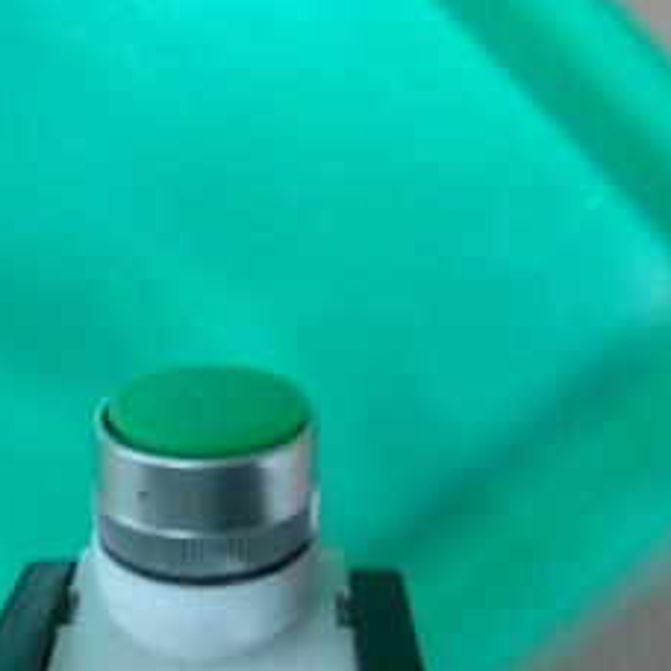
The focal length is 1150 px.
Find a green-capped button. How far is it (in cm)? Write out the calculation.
Location: (204, 410)
Edges: (107, 412), (307, 412)
Apparent span = 307 - 107 = 200 px
True span ≈ 2.4 cm
Distance from the camera = focal length · true span / apparent span = 1150 · 2.4 / 200 = 13.8 cm
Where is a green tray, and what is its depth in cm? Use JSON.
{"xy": [192, 63], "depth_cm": 22.1}
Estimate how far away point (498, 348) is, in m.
0.230
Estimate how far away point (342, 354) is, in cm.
23.3
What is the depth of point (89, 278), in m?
0.233
